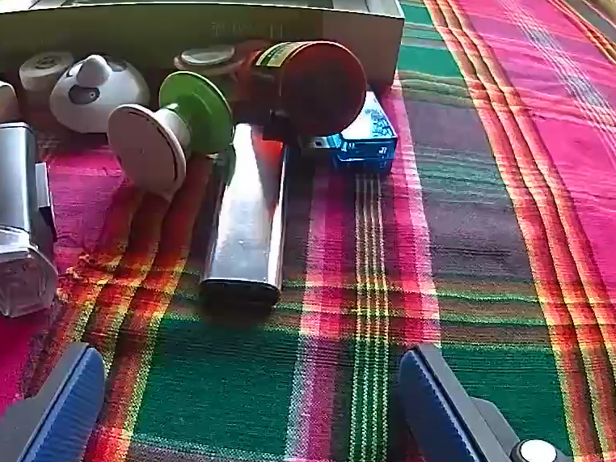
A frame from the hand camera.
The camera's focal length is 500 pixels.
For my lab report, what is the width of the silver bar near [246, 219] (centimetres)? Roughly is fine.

Looks like 2 centimetres.

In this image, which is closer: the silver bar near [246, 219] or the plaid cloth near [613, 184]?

Going with the silver bar.

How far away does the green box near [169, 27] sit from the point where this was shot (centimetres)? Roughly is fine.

Somewhere near 21 centimetres.

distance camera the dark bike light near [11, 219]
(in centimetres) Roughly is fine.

About 12 centimetres from the camera.

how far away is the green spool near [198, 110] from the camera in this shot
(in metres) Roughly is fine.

It's about 0.17 metres away.

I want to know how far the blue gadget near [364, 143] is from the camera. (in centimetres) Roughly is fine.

17 centimetres from the camera.

